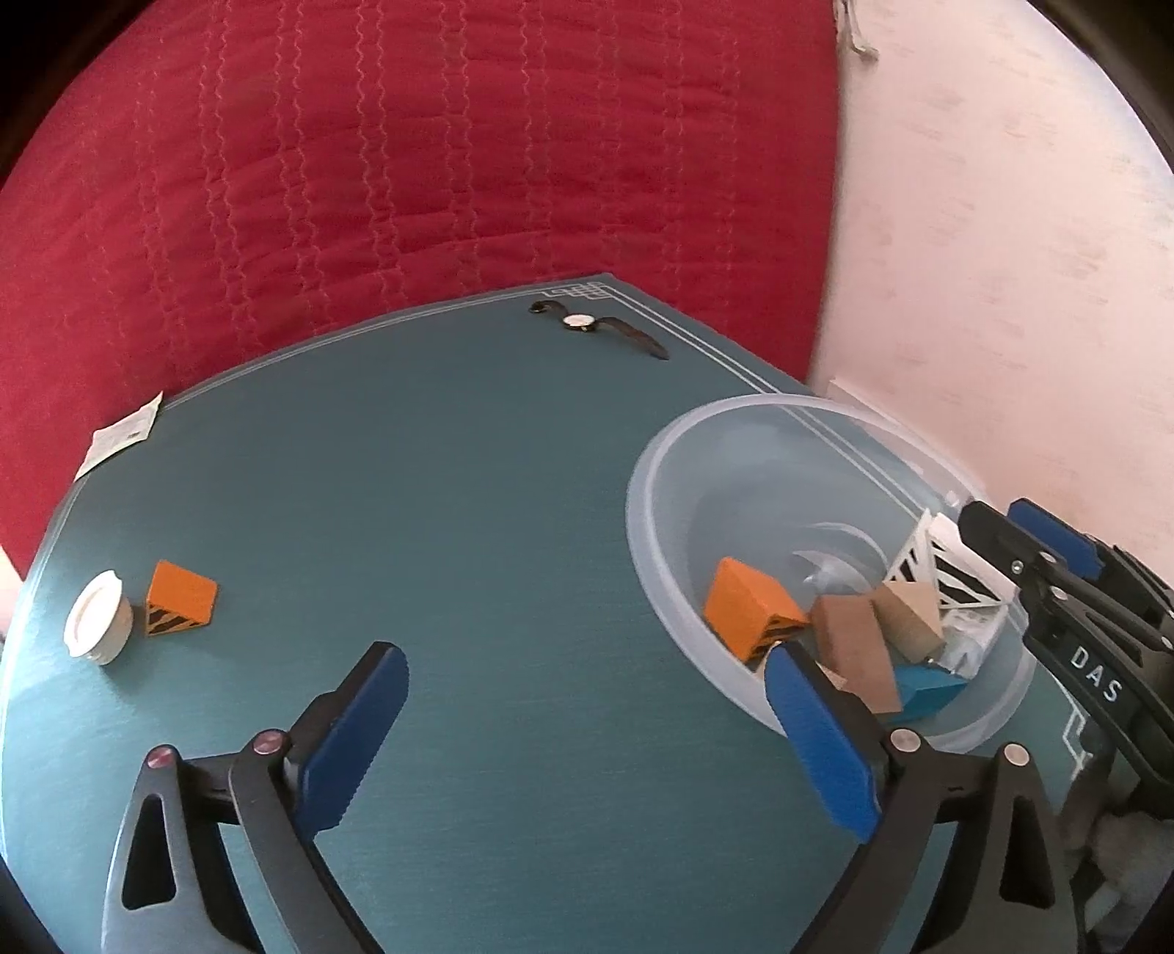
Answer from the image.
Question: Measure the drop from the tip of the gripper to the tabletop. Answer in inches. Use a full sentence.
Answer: To bring its tips level with the tabletop, the hand must descend 2 in.

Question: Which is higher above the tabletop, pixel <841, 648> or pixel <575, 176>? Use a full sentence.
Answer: The one that's higher is pixel <575, 176>.

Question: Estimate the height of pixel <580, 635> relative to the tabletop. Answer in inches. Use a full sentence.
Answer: Relative to the tabletop, the height of pixel <580, 635> is 0 in.

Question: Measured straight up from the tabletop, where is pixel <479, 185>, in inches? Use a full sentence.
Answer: Measured up from the tabletop, pixel <479, 185> is at 6 in.

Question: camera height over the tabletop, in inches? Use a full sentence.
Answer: The camera is 7 in above the tabletop.

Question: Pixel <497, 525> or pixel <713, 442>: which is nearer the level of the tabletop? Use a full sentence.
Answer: The one that's lower is pixel <497, 525>.

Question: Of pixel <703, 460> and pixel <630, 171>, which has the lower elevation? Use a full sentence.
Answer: Of pixel <703, 460> and pixel <630, 171>, pixel <703, 460> is lower.

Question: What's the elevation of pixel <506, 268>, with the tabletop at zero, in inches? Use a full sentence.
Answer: Relative to the tabletop, the height of pixel <506, 268> is 1 in.

